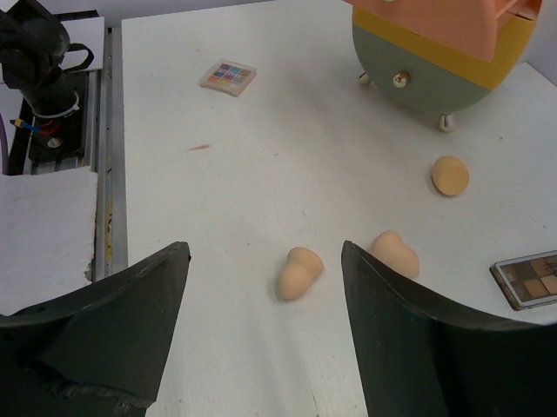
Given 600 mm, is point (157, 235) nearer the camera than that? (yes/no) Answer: Yes.
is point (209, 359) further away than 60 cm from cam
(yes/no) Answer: No.
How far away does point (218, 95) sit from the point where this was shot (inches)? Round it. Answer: 22
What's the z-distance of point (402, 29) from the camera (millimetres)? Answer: 441
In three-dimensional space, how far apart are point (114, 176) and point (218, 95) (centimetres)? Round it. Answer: 21
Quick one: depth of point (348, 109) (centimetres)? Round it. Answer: 53
